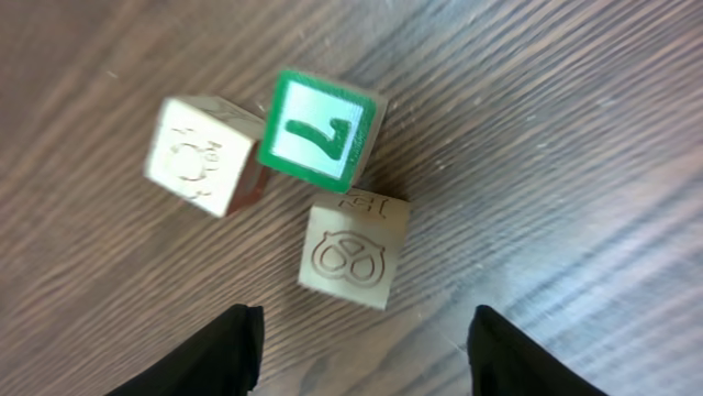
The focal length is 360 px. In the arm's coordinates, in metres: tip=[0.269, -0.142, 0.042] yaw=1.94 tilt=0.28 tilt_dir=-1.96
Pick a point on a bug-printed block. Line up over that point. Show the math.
Bug-printed block: at (357, 223)
Going straight down, the gripper lands at: (363, 288)
Gap right in the picture ~ -0.002 m
Gap up in the picture ~ 0.021 m
Picture right, in the arm's axes = (cos(yaw), sin(yaw)) = (cos(1.94), sin(1.94)) = (-0.361, 0.933)
Picture up, in the arm's axes = (-sin(yaw), cos(yaw)) = (-0.933, -0.361)
Move = gap right * picture right + gap up * picture up = -0.002 * (-0.361, 0.933) + 0.021 * (-0.933, -0.361) = (-0.019, -0.009) m
Target = tip + move = (0.269, -0.142) + (-0.019, -0.009) = (0.250, -0.151) m
Length of the move = sqrt((-0.019)**2 + (-0.009)**2) = 0.021 m
Lined up already (within 0.02 m)? 0.021 >= 0.02, so no
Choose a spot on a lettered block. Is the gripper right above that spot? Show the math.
Lettered block: at (203, 165)
Going straight down, the gripper lands at: (363, 288)
Gap right in the picture ~ -0.052 m
Gap up in the picture ~ 0.038 m
Picture right, in the arm's axes = (cos(yaw), sin(yaw)) = (cos(1.94), sin(1.94)) = (-0.361, 0.933)
Picture up, in the arm's axes = (-sin(yaw), cos(yaw)) = (-0.933, -0.361)
Move = gap right * picture right + gap up * picture up = -0.052 * (-0.361, 0.933) + 0.038 * (-0.933, -0.361) = (-0.017, -0.062) m
Target = tip + move = (0.269, -0.142) + (-0.017, -0.062) = (0.252, -0.204) m
Length of the move = sqrt((-0.017)**2 + (-0.062)**2) = 0.064 m
Lined up (within 0.02 m)? 0.064 >= 0.02, so no
